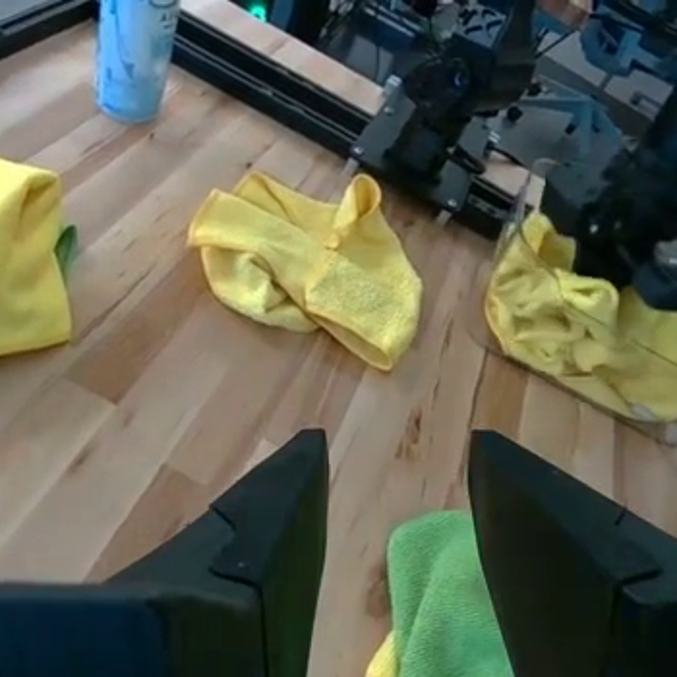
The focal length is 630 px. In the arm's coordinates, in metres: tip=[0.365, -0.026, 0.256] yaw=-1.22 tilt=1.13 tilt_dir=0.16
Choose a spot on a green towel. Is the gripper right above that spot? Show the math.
Green towel: at (453, 664)
Where the gripper would land: below the image
Gap right in the image ≈ 0.136 m
Gap up in the image ≈ 0.042 m
Image right, in the arm's axes = (cos(yaw), sin(yaw)) = (cos(-1.22), sin(-1.22)) = (0.344, -0.939)
Image up, in the arm's axes = (-sin(yaw), cos(yaw)) = (0.939, 0.344)
Move = gap right × image right + gap up × image up = 0.136 × (0.344, -0.939) + 0.042 × (0.939, 0.344) = (0.086, -0.113) m
Target = tip + move = (0.365, -0.026) + (0.086, -0.113) = (0.451, -0.139) m
Length of the move = √(0.086² + (-0.113)²) = 0.142 m
Lined up (within 0.02 m)? 0.142 ≥ 0.02, so no
